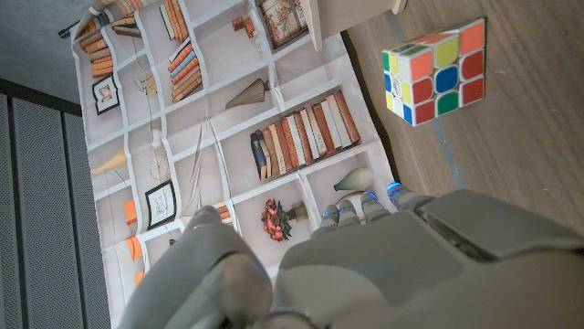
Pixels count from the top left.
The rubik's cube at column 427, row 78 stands 5.7 centimeters high.
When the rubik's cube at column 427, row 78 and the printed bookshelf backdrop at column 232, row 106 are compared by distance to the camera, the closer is the rubik's cube.
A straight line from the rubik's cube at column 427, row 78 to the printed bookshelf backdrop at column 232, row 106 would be 48.9 centimeters long.
